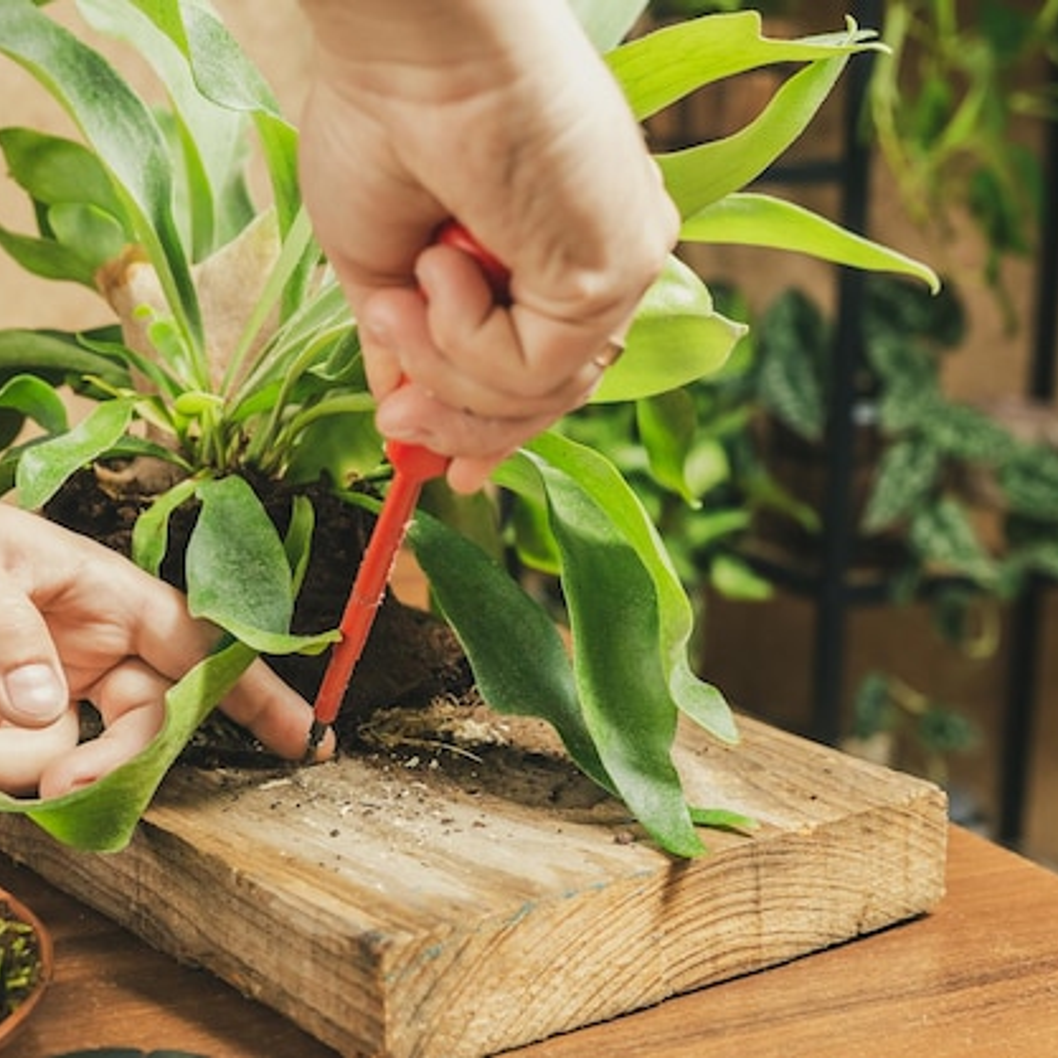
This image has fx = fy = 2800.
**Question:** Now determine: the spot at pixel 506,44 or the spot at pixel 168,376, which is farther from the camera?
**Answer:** The spot at pixel 168,376, it's more distant.

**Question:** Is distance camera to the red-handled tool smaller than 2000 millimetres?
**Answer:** Yes

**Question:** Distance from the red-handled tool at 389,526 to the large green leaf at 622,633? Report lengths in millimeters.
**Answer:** About 104 millimetres.

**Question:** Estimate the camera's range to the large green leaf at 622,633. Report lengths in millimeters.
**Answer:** Somewhere near 960 millimetres.

